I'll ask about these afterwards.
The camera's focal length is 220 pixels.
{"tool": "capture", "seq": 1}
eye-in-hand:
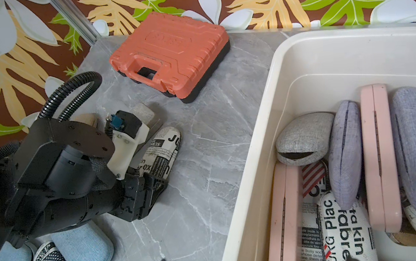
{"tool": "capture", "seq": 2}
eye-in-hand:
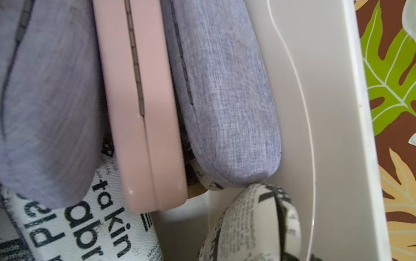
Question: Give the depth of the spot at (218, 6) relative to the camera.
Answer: 13.0 centimeters

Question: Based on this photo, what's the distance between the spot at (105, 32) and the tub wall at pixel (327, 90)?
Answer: 11.0 centimeters

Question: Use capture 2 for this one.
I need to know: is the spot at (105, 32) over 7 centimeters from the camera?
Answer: yes

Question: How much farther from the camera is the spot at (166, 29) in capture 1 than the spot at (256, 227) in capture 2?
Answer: 51.7 centimeters

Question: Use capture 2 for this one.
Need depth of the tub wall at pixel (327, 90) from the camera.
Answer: 10.8 centimeters

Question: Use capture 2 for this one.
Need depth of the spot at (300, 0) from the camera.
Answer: 12.7 centimeters

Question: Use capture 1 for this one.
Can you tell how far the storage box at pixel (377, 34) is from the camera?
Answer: 22.1 centimeters

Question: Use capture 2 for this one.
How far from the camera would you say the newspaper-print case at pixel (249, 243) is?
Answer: 8.7 centimeters

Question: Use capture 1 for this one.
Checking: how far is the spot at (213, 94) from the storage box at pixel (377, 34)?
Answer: 34.3 centimeters

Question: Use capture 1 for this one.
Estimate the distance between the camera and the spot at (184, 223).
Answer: 39.2 centimeters

